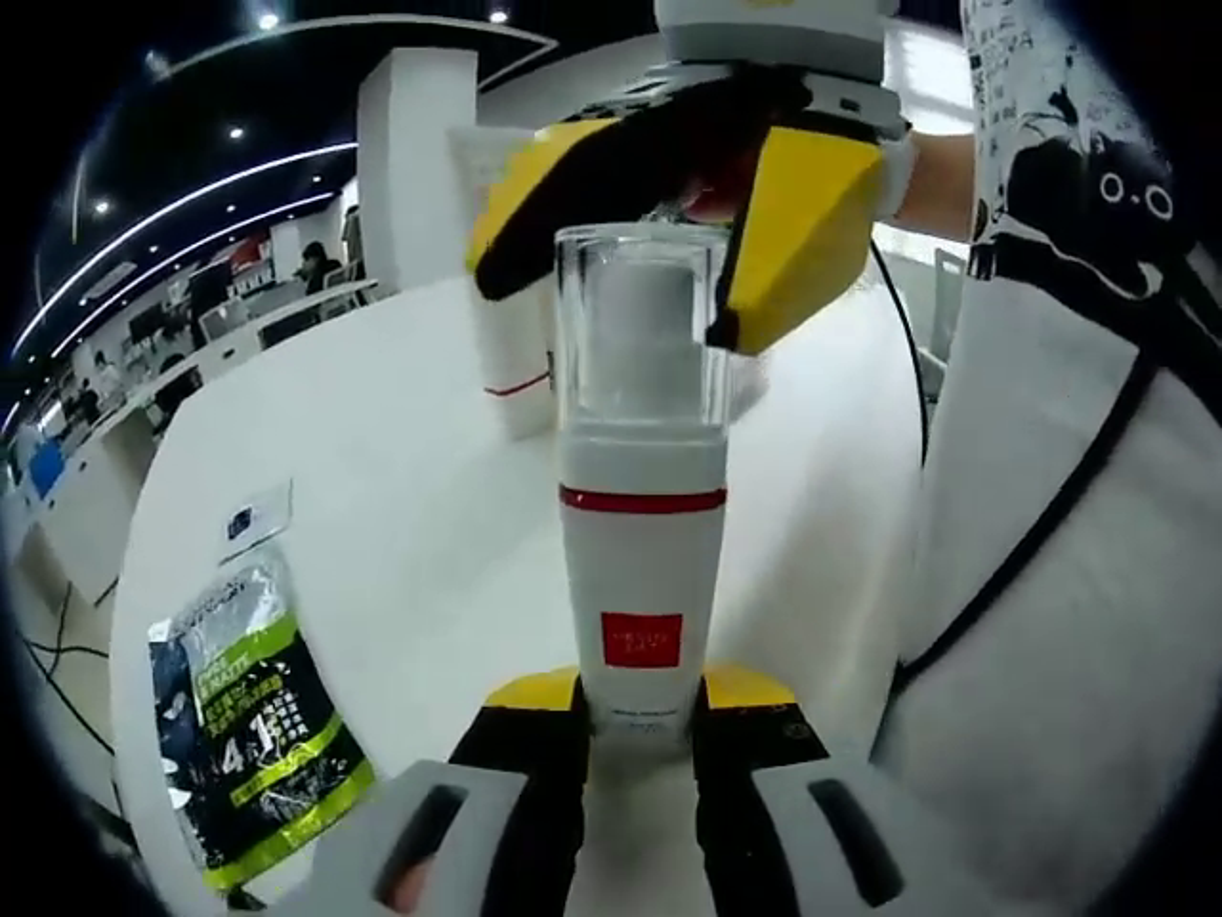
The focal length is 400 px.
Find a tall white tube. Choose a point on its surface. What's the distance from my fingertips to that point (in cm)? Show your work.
Where the fingertips would meet: pixel (621, 639), depth ≈ 12.4 cm
Tall white tube: pixel (642, 383), depth ≈ 6.1 cm
Ahead = object depth - fingertip depth = 6.1 - 12.4 = -6.3 cm
Right of the fingertips ≈ 0.5 cm
Down from the fingertips ≈ -6.6 cm
Distance = √(ahead² + right² + down²) = √((-6.3)² + 0.5² + (-6.6)²) = 9.1 cm
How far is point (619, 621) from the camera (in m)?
0.077
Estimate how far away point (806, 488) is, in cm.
20.2
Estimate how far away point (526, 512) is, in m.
0.185
